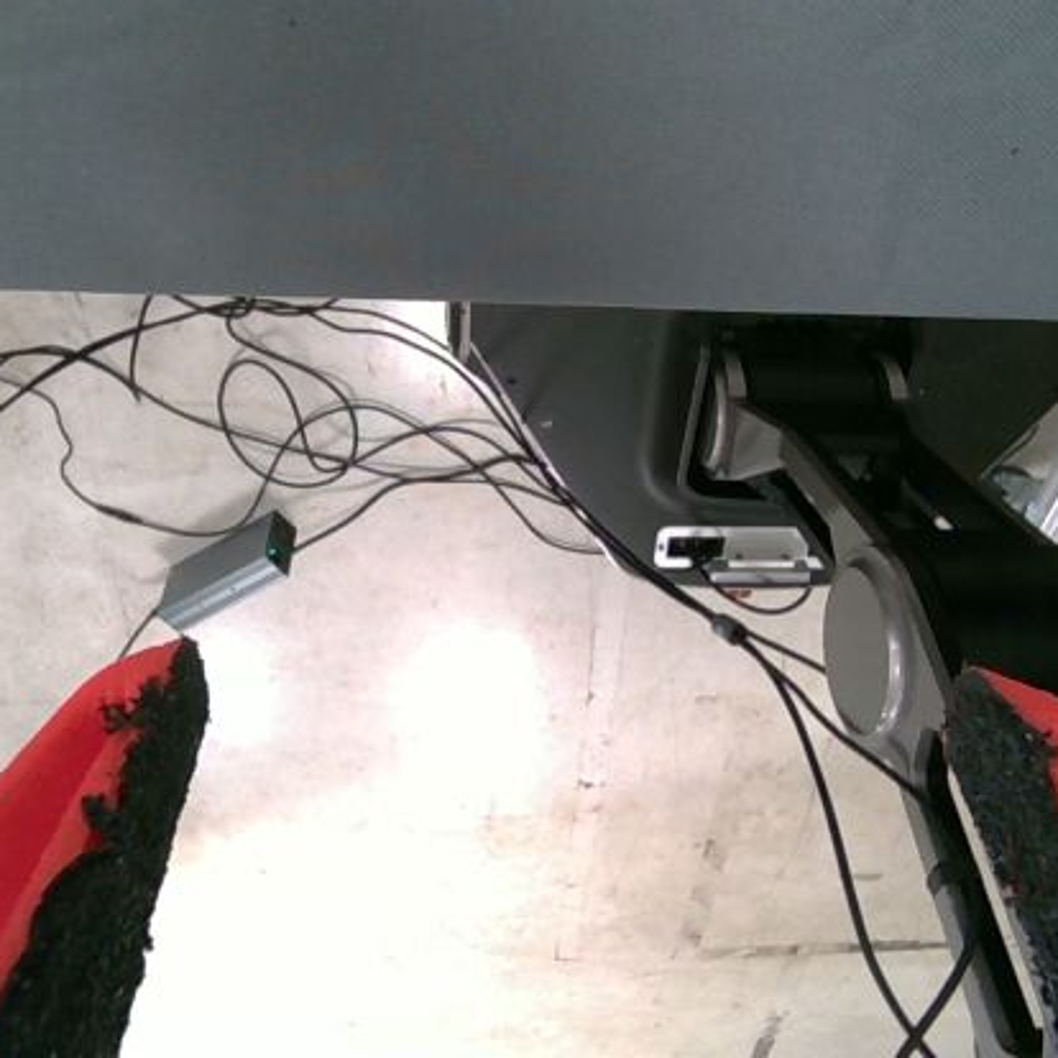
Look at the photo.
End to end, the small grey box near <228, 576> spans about 0.23 m.
